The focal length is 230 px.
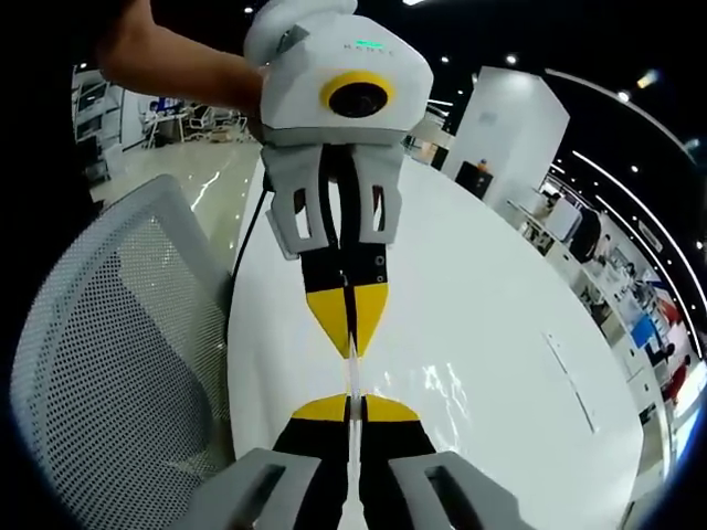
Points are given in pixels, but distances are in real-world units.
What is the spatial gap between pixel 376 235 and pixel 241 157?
4.03 metres

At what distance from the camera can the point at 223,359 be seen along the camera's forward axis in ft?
0.75

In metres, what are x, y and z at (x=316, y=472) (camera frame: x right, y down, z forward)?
(-0.010, 0.050, 0.047)

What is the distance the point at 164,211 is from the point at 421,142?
20.120 feet

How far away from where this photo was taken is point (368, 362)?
0.838ft

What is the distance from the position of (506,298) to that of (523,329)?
9.0cm

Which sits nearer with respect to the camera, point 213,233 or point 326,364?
point 326,364

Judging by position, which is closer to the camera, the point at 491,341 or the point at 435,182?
the point at 491,341

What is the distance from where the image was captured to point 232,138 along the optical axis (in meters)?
3.76

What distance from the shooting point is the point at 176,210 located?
0.20 m

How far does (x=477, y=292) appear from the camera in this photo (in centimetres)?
43.0

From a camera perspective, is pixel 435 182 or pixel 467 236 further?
pixel 435 182

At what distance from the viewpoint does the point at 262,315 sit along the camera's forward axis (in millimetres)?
262

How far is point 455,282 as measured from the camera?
43.2 cm

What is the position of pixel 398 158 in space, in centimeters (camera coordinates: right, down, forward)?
(2.7, -7.7, 12.4)

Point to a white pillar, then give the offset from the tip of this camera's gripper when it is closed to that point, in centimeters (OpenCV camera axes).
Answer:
(504, 128), offset (166.8, -182.2, 162.4)

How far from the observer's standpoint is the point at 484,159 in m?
2.10

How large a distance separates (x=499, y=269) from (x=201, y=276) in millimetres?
659
